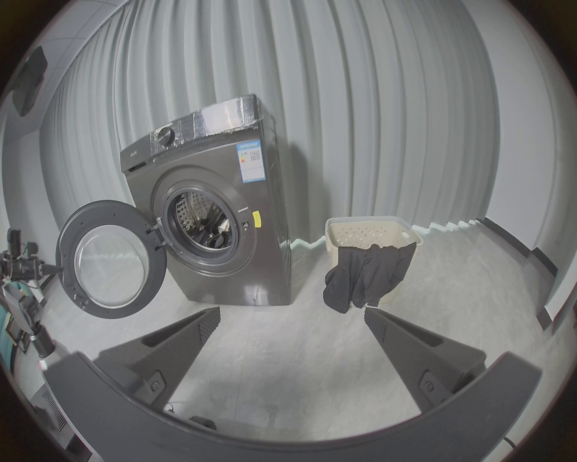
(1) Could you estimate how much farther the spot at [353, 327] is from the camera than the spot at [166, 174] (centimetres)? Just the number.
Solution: 15.3
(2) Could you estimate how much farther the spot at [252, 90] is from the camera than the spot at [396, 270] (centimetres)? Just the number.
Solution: 20.9
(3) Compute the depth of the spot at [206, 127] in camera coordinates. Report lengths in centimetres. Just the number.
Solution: 35.4
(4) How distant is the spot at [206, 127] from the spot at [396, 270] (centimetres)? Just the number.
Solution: 77.4
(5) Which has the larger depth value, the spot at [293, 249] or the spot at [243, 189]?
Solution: spot at [293, 249]
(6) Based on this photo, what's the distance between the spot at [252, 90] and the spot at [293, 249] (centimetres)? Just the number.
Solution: 108.2
